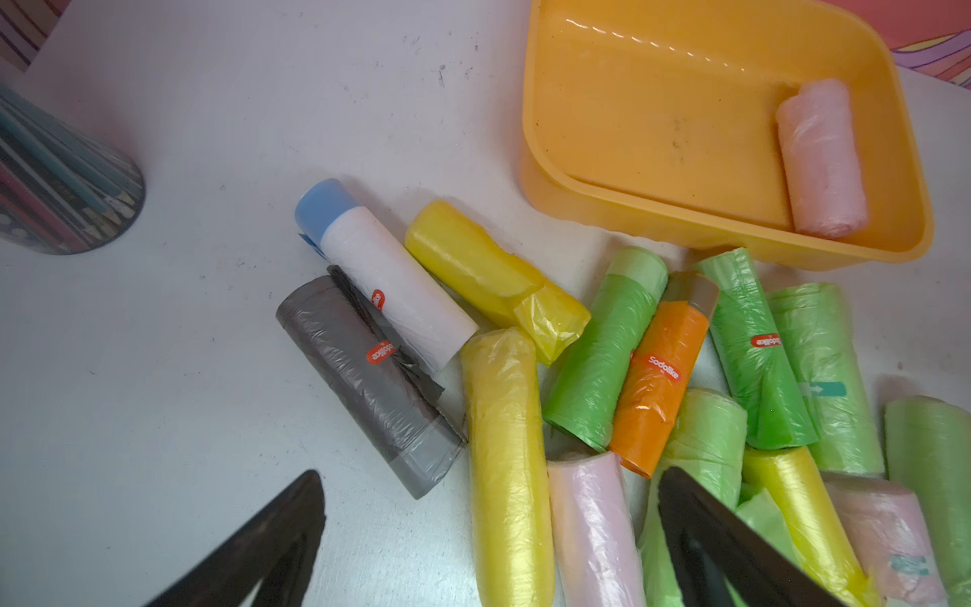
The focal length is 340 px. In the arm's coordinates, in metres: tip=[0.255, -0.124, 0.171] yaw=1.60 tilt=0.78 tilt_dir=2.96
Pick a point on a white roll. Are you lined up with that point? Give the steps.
White roll: at (339, 224)
Where the gripper would land if lowered vertically: (447, 444)
Error right in the image ≈ -0.078 m
Error up in the image ≈ 0.133 m
Image right, in the arm's axes = (cos(yaw), sin(yaw)) = (cos(1.60), sin(1.60)) = (-0.029, 1.000)
Image up, in the arm's axes = (-sin(yaw), cos(yaw)) = (-1.000, -0.029)
Move = error right * image right + error up * image up = -0.078 * (-0.029, 1.000) + 0.133 * (-1.000, -0.029) = (-0.131, -0.082) m
New position = tip + move = (0.255, -0.124) + (-0.131, -0.082) = (0.124, -0.206) m
Length of the move = sqrt((-0.131)^2 + (-0.082)^2) = 0.155 m
Lined up (within 0.02 m)? 0.155 >= 0.02, so no
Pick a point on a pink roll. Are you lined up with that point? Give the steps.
Pink roll: at (827, 199)
Where the gripper would land if lowered vertically: (447, 444)
Error right in the image ≈ 0.344 m
Error up in the image ≈ 0.192 m
Image right, in the arm's axes = (cos(yaw), sin(yaw)) = (cos(1.60), sin(1.60)) = (-0.029, 1.000)
Image up, in the arm's axes = (-sin(yaw), cos(yaw)) = (-1.000, -0.029)
Move = error right * image right + error up * image up = 0.344 * (-0.029, 1.000) + 0.192 * (-1.000, -0.029) = (-0.202, 0.338) m
New position = tip + move = (0.255, -0.124) + (-0.202, 0.338) = (0.053, 0.214) m
Length of the move = sqrt((-0.202)^2 + 0.338^2) = 0.394 m
Lined up (within 0.02 m)? 0.394 >= 0.02, so no
